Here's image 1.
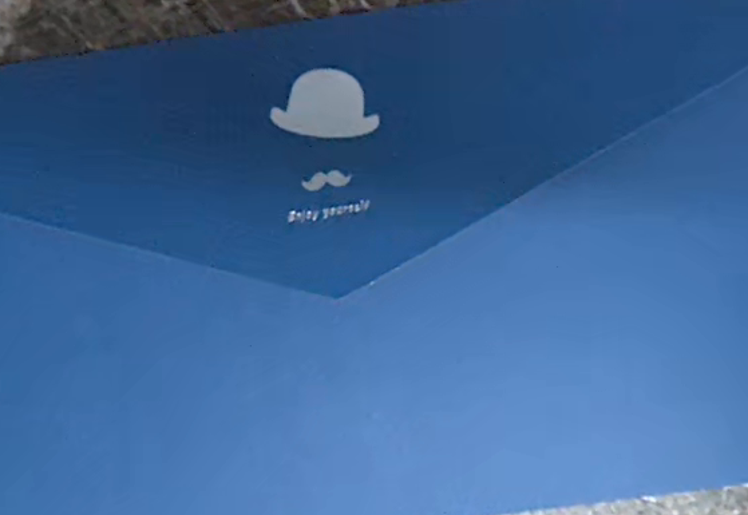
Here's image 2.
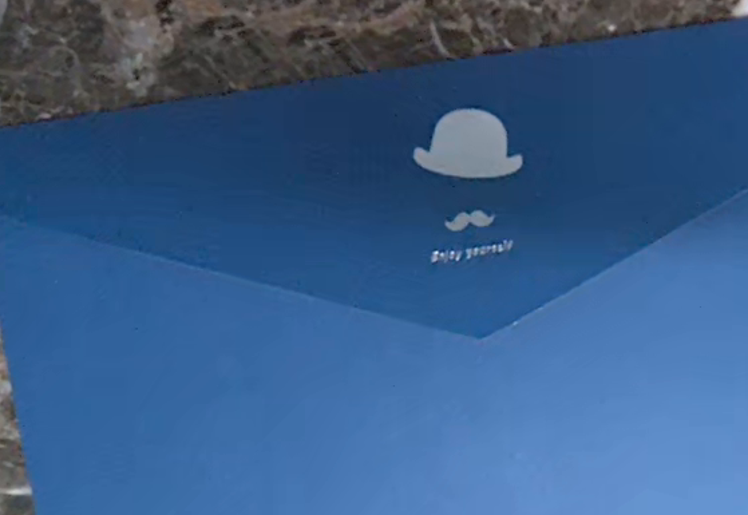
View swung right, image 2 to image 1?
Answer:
yes
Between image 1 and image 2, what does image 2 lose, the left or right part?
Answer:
right
